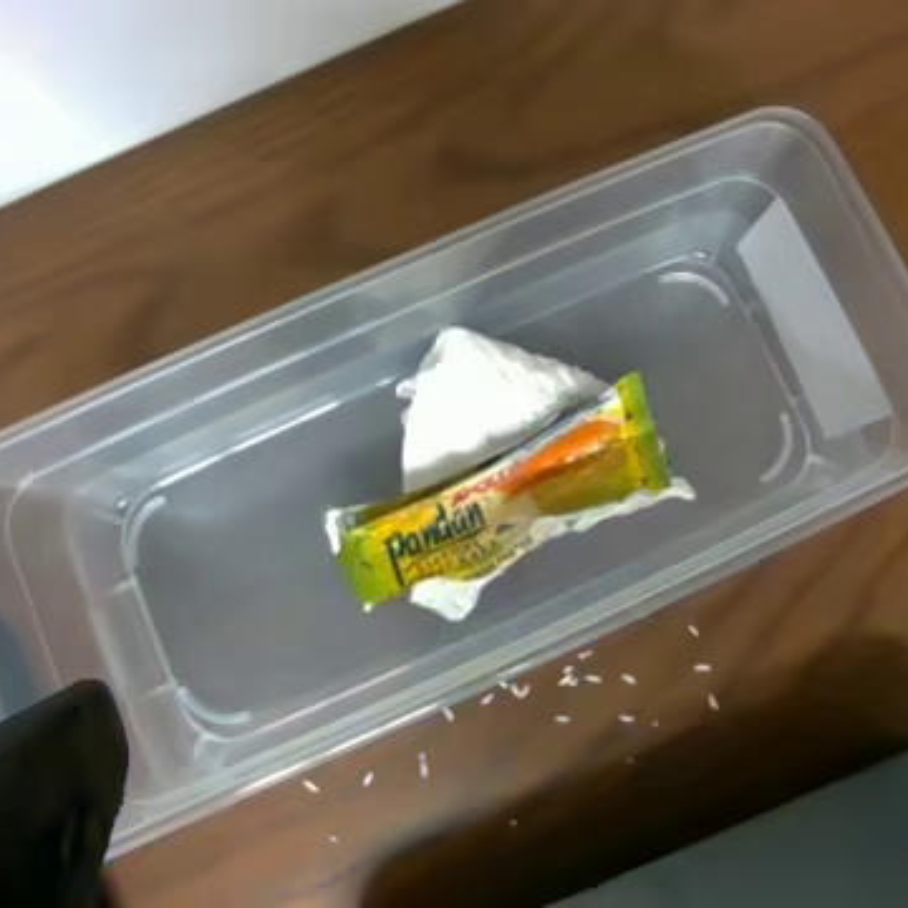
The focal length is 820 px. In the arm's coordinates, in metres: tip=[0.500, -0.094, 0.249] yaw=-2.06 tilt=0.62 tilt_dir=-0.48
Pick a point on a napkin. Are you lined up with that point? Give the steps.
Napkin: at (480, 392)
Where the gripper would land, going straight down: (514, 650)
Offset right in the image ~ -0.014 m
Offset up in the image ~ 0.098 m
Image right, in the arm's axes = (cos(yaw), sin(yaw)) = (cos(-2.06), sin(-2.06)) = (-0.470, -0.883)
Image up, in the arm's axes = (-sin(yaw), cos(yaw)) = (0.883, -0.470)
Move = offset right * image right + offset up * image up = -0.014 * (-0.470, -0.883) + 0.098 * (0.883, -0.470) = (0.093, -0.034) m
Goal = tip + move = (0.500, -0.094) + (0.093, -0.034) = (0.593, -0.128) m
Length of the move = sqrt(0.093**2 + (-0.034)**2) = 0.099 m
Lined up (within 0.02 m)? 0.099 >= 0.02, so no
